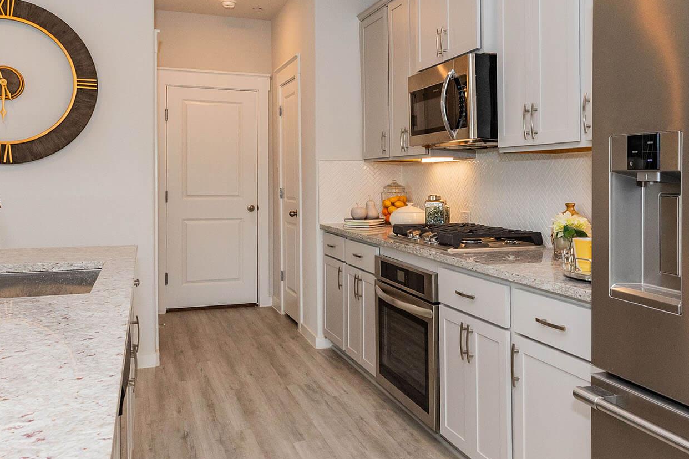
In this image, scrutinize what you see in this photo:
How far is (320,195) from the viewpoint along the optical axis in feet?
15.1

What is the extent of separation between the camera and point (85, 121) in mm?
3981

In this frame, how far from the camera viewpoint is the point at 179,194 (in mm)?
5939

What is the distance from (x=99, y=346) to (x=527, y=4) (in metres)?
2.10

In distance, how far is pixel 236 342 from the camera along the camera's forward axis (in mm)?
4882

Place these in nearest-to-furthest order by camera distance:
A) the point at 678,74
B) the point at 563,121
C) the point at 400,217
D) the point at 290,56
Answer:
the point at 678,74
the point at 563,121
the point at 400,217
the point at 290,56

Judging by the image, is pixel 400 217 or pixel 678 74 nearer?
pixel 678 74

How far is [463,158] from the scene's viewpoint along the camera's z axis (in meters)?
3.84

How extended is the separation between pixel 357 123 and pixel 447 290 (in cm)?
219

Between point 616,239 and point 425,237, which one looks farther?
point 425,237

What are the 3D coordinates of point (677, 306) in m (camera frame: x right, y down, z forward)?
(0.68, 0.16, 1.33)

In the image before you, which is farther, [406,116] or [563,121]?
[406,116]

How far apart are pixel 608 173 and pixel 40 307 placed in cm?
136

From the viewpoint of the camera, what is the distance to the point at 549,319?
2.01 m

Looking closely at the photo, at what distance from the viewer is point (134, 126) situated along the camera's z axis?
4.11m

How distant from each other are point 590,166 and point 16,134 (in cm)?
313

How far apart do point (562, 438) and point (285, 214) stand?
3755 mm

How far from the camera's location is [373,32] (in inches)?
171

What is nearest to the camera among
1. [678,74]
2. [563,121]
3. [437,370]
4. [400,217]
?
[678,74]

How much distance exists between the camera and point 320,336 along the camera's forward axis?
4.66 metres

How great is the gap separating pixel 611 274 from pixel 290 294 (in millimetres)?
4099

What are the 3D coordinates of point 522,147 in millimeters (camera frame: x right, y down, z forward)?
(728, -334, 2688)

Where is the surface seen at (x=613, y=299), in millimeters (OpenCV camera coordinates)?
(623, 161, 1514)
